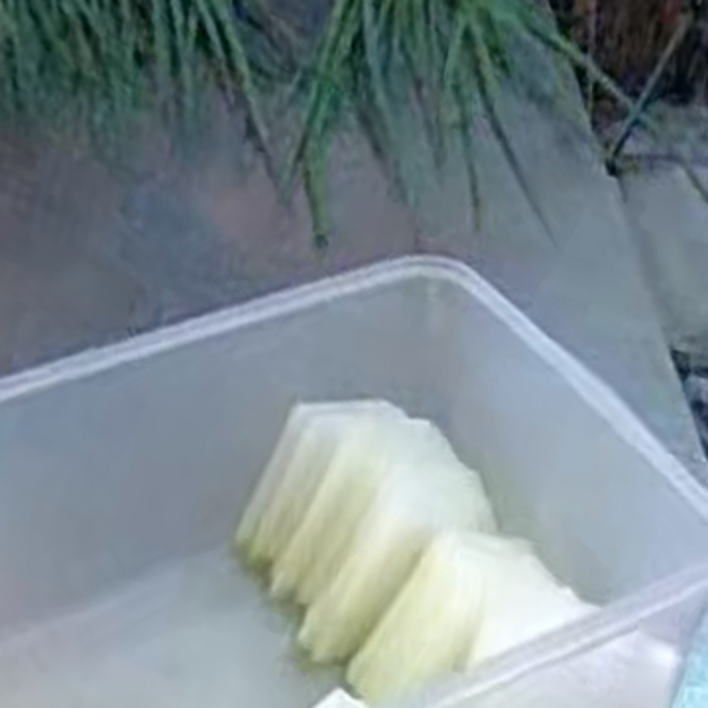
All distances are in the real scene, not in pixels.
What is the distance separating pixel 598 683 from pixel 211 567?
169 millimetres

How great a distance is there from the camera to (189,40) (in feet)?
3.043

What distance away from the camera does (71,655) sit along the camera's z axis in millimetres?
537

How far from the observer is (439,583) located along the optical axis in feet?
1.766

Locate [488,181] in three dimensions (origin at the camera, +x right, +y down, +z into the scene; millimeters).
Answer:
(76, -96, 883)

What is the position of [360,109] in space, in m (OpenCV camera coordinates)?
(0.004, -0.136, 0.887)

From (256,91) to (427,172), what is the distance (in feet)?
0.349

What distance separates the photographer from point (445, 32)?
0.935 m

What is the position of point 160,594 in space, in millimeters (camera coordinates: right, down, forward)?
(-71, 89, 562)

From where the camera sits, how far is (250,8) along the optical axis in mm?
972

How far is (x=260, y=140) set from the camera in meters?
0.867

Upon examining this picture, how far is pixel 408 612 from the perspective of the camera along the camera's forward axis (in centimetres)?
54.1

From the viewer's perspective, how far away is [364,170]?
0.872 m

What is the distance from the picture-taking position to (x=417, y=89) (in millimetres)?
895
